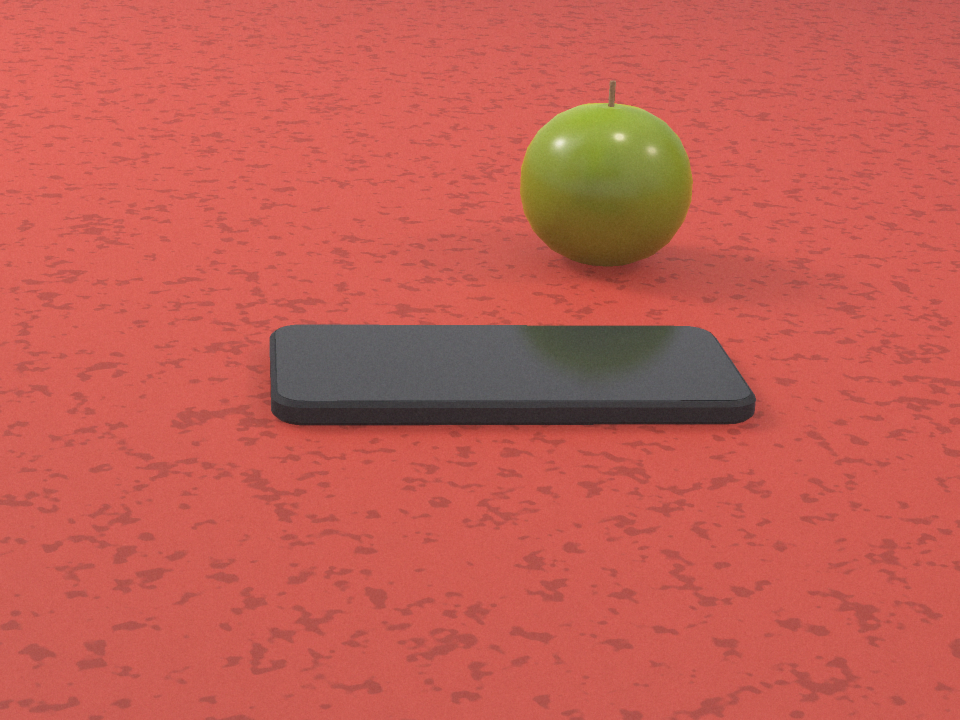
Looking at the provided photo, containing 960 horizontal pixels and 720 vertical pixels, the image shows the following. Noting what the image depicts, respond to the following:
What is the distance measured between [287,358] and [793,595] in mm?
204

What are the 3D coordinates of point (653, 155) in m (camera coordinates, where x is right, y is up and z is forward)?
(0.067, 0.079, 0.732)

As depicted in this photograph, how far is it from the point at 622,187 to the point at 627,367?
0.118 meters

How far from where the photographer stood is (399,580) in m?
0.496

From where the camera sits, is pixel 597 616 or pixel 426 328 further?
pixel 426 328

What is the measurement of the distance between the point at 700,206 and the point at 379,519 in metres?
0.368

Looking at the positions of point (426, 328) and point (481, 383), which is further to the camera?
point (426, 328)

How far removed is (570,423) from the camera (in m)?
0.602

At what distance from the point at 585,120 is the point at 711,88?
0.380 meters

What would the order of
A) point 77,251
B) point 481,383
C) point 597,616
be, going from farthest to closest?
point 77,251 > point 481,383 > point 597,616

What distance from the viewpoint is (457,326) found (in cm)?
66.2

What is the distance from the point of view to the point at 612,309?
0.713 metres

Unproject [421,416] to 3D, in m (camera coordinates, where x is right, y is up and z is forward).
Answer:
(-0.018, -0.018, 0.594)

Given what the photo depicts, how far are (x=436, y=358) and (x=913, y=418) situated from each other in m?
0.159

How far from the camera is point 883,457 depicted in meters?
0.589

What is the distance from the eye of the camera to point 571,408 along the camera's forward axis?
0.599 meters

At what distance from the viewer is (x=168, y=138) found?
0.932 meters

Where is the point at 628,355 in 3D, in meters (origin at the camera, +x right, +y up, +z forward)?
(0.051, 0.002, 0.642)

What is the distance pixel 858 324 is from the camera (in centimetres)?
70.9

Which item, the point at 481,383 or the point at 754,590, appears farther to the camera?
the point at 481,383

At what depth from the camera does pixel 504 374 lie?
0.620 meters

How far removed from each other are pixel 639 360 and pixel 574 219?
0.366ft

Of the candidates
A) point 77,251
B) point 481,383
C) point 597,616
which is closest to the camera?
point 597,616
